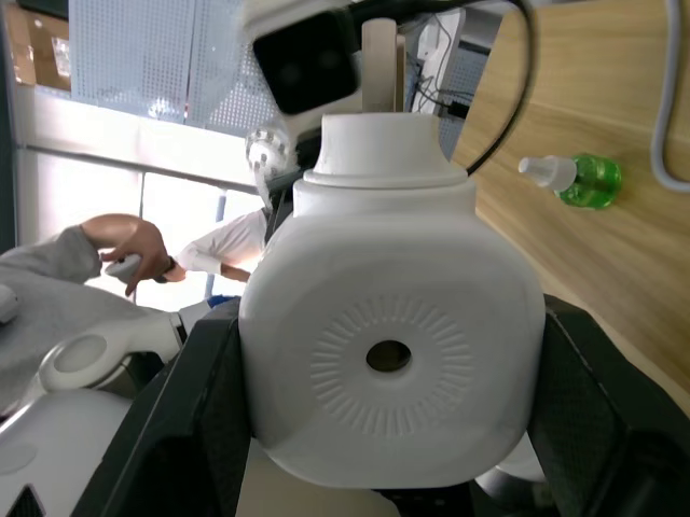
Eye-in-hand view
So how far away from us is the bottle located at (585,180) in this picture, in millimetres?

357

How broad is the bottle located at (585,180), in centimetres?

4.2

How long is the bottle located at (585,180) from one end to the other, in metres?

0.084

